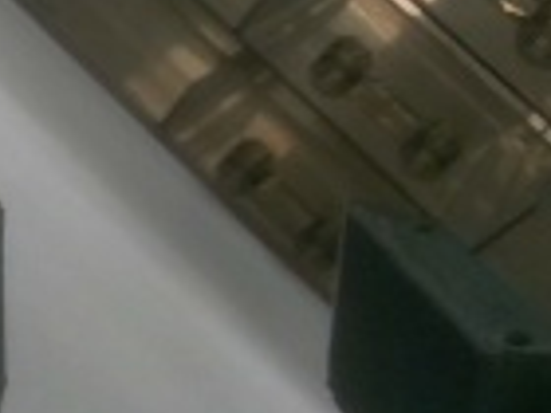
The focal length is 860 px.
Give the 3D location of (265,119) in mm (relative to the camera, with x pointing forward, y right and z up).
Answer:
(202, -3, 20)

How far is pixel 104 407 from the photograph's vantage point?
0.17 meters

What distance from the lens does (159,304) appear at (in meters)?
0.19

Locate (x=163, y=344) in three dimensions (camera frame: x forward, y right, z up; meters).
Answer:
(0.185, -0.025, -0.030)

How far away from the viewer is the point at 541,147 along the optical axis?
18.1cm

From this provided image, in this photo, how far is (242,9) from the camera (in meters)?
0.19

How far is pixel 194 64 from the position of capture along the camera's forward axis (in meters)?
0.20

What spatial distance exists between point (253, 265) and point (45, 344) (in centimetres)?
6.2

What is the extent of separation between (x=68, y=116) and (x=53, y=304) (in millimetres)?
54

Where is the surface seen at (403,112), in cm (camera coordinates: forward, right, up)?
(18.9, 2.5, 2.0)

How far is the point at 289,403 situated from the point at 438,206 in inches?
2.13

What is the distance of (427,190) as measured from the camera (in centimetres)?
19.4

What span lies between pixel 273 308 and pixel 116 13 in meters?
0.08

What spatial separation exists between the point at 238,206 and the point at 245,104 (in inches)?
1.05

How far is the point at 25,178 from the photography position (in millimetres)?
189

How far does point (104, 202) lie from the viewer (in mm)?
198

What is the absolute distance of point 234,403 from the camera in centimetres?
18.8
